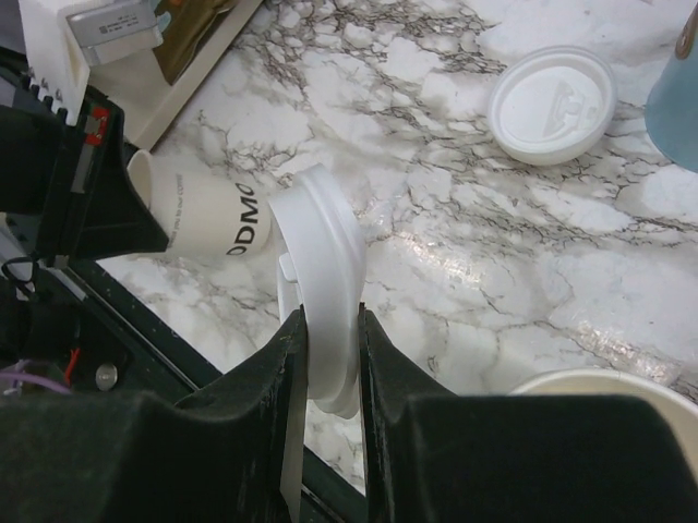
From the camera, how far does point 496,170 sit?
1.210ft

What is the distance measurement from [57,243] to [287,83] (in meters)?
0.31

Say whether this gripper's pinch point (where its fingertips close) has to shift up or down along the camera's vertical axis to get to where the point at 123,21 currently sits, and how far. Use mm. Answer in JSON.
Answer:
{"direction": "up", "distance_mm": 140}

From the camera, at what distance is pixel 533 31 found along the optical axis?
1.253 ft

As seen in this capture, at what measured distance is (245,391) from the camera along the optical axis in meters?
0.08

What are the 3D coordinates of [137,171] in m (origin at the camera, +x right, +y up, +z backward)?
(-0.176, 0.076, -0.350)

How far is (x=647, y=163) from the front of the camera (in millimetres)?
330

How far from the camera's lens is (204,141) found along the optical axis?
1.607 ft

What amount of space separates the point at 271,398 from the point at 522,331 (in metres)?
0.30

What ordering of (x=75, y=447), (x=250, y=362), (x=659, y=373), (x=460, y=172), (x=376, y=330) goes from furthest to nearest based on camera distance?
(x=460, y=172)
(x=659, y=373)
(x=376, y=330)
(x=250, y=362)
(x=75, y=447)

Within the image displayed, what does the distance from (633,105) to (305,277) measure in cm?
34.8

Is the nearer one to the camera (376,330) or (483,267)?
(376,330)

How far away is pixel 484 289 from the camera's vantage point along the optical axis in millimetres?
353

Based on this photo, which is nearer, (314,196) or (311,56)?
(314,196)

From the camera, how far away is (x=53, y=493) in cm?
3.0

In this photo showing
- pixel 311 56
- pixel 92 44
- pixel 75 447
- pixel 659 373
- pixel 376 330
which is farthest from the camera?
pixel 311 56

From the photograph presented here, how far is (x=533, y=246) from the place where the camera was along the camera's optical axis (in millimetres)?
347

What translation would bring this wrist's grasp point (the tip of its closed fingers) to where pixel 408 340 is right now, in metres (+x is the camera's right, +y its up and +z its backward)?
(0.054, -0.046, -0.217)

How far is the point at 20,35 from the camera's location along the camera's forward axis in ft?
1.82

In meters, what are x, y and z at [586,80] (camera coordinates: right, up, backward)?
(0.184, 0.144, -0.332)

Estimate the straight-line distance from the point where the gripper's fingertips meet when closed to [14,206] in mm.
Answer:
198

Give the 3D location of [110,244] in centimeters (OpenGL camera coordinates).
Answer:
(-16.4, 1.3, -28.9)

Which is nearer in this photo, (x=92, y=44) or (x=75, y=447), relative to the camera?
(x=75, y=447)

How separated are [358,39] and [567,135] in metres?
0.24

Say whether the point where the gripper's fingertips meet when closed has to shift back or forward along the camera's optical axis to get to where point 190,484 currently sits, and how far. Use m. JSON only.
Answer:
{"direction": "back", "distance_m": 0.101}

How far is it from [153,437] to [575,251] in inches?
13.98

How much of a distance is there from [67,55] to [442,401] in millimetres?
248
